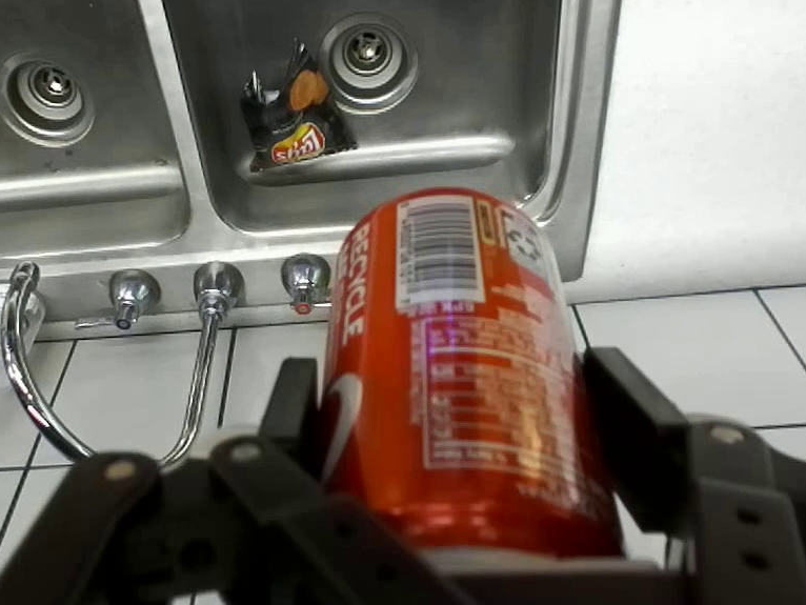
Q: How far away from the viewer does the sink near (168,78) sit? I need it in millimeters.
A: 747 mm
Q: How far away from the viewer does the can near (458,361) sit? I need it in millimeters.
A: 137 mm
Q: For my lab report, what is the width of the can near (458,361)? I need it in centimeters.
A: 4.9 cm
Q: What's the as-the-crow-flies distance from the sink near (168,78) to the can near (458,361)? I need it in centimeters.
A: 67.3 cm
